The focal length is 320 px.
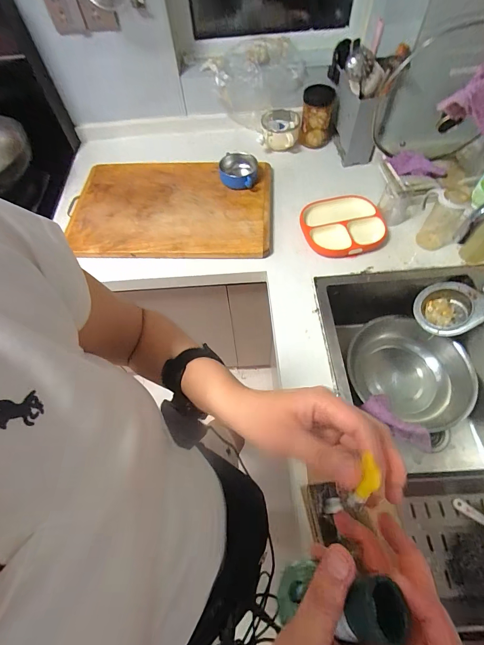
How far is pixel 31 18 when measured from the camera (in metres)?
0.82

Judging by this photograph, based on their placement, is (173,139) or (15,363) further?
(173,139)

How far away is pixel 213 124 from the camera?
111.5 centimetres

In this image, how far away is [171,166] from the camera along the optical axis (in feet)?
3.21

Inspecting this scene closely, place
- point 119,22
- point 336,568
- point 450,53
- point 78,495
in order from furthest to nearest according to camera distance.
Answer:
point 119,22, point 450,53, point 78,495, point 336,568

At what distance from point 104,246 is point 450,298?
87.1 centimetres

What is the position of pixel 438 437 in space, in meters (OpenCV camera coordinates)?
(0.491, 0.287, 0.796)

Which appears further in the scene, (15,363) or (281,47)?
(281,47)

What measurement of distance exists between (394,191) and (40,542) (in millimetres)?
953

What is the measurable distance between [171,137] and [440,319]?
104.6 centimetres

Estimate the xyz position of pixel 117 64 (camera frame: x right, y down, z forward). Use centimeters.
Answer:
(-37.2, -77.3, 95.3)

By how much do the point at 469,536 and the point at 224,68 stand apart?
1.29 m

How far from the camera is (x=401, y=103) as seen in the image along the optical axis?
80.8 cm

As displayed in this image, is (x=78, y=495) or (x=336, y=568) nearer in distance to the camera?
(x=336, y=568)

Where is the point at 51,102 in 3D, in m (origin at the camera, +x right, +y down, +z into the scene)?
(-0.542, -0.627, 0.907)

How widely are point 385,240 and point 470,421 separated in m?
0.48

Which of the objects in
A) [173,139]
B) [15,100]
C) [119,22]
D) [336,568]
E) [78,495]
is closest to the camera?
[336,568]

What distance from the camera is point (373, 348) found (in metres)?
0.87

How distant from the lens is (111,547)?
0.21 m

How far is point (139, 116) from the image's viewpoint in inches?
43.59

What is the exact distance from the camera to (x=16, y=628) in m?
0.16

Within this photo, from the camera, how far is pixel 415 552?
0.19 metres

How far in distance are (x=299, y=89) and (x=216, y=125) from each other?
0.30 meters
